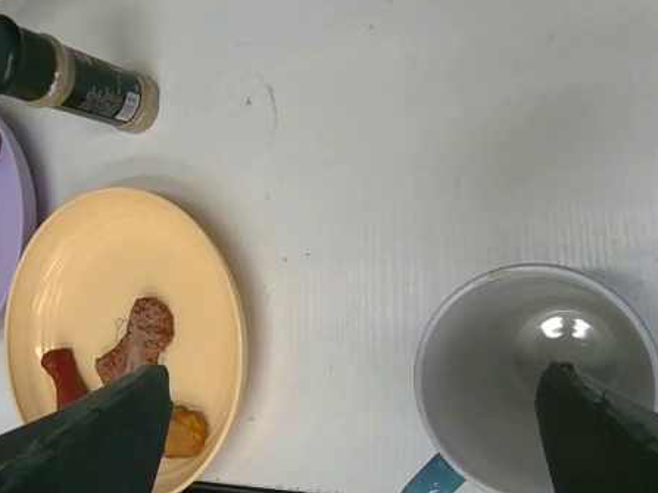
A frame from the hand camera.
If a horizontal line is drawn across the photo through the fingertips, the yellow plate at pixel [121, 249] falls above it.
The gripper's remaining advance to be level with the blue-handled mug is 10.6 centimeters.
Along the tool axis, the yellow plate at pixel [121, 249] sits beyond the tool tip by 21.1 centimeters.
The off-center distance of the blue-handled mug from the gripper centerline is 8.4 centimeters to the right.
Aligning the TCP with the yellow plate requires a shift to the left.
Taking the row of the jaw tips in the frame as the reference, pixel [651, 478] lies below it.
